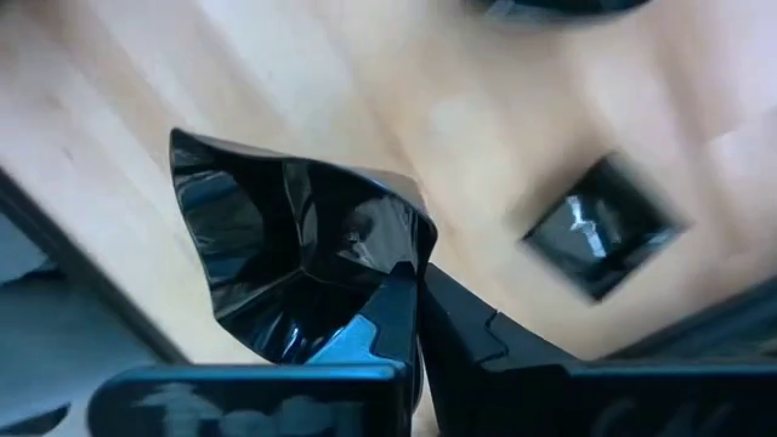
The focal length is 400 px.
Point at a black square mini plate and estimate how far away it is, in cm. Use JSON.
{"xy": [605, 228], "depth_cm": 19.9}
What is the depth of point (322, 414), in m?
0.036
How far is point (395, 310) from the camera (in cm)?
7.6
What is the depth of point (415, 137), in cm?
19.7
